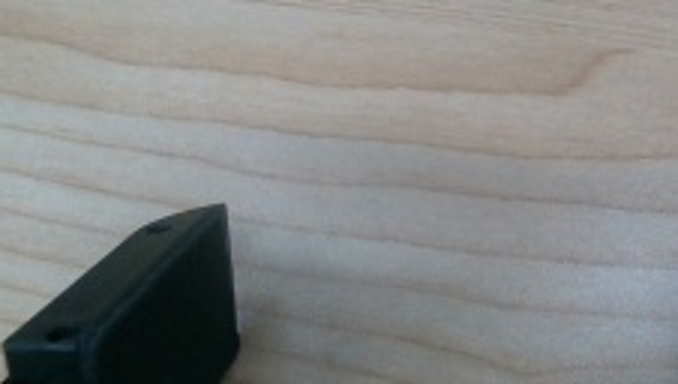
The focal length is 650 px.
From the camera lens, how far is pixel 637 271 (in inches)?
5.04

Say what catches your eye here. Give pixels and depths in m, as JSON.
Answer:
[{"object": "wooden table", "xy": [424, 49], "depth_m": 0.156}]

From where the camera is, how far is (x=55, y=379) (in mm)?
69

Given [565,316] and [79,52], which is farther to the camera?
[79,52]

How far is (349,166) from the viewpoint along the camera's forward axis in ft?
0.480

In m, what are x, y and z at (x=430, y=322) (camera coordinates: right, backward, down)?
(0.019, -0.130, 0.026)

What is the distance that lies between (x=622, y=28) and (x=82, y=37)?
0.132 m

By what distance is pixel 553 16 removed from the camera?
15.5cm

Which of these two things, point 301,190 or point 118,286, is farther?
point 301,190

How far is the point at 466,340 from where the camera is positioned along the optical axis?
128 millimetres

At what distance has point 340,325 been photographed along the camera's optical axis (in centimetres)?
13.3

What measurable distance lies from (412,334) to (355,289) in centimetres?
1.5

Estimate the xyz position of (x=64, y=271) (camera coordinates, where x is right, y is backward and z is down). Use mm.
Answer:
(-57, -147, 17)

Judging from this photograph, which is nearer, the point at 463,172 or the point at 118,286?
the point at 118,286

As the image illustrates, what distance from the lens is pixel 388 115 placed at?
150 millimetres

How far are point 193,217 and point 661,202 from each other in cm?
9.7

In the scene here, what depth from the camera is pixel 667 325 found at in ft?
0.403

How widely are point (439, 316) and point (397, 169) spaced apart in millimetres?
34
